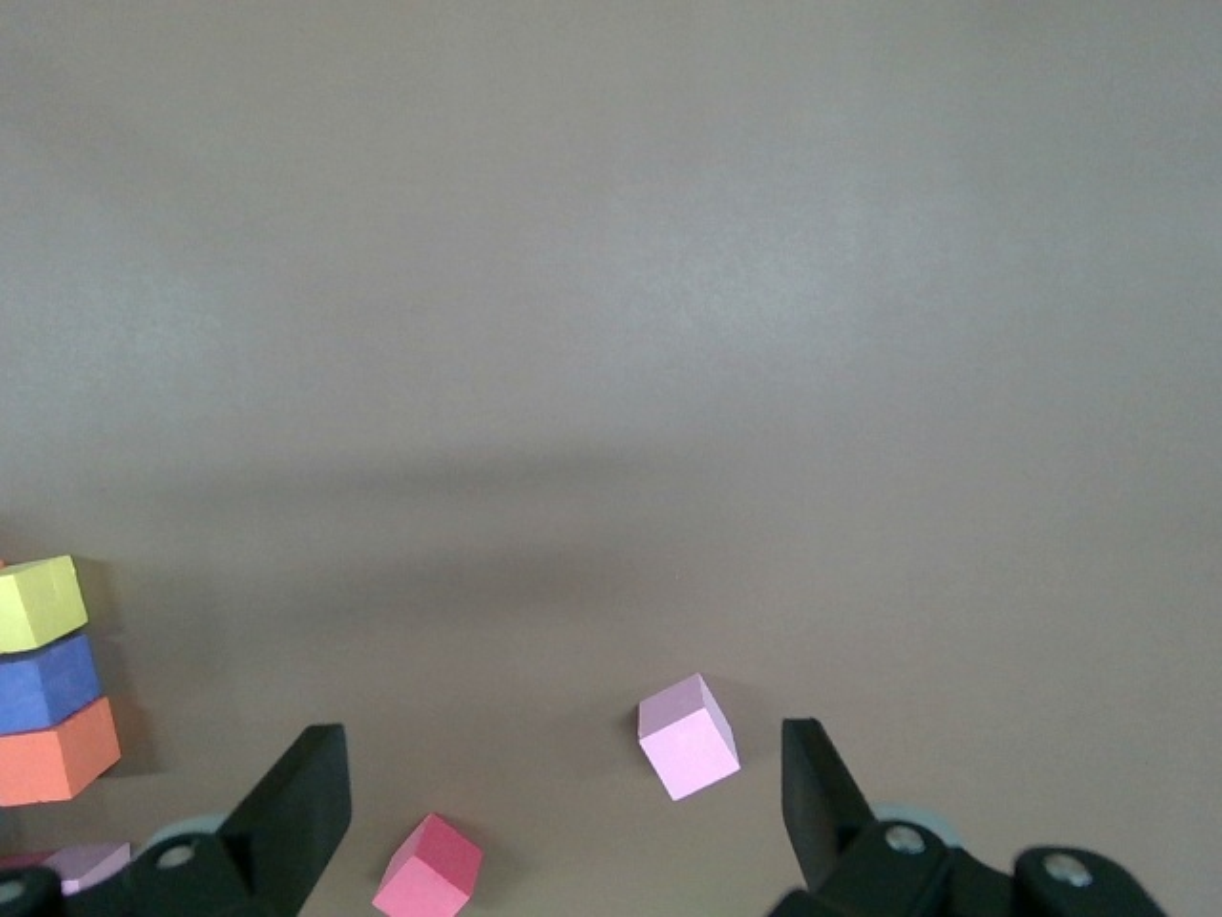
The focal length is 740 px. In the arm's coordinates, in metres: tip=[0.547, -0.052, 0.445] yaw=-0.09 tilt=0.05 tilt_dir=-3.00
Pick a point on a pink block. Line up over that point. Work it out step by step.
Pink block: pixel (684, 734)
Spot straight below the gripper: (625, 464)
Offset right in the image ~ 0.046 m
Offset up in the image ~ -0.206 m
Image right, in the arm's axes = (cos(yaw), sin(yaw)) = (cos(-0.09), sin(-0.09)) = (0.996, -0.090)
Image up, in the arm's axes = (-sin(yaw), cos(yaw)) = (0.090, 0.996)
Move = offset right * image right + offset up * image up = 0.046 * (0.996, -0.090) + (-0.206) * (0.090, 0.996) = (0.027, -0.209) m
Target = tip + move = (0.547, -0.052) + (0.027, -0.209) = (0.574, -0.261) m
Distance to move = sqrt(0.027**2 + (-0.209)**2) = 0.211 m
Lined up before moving (within 0.02 m)? 0.211 >= 0.02, so no
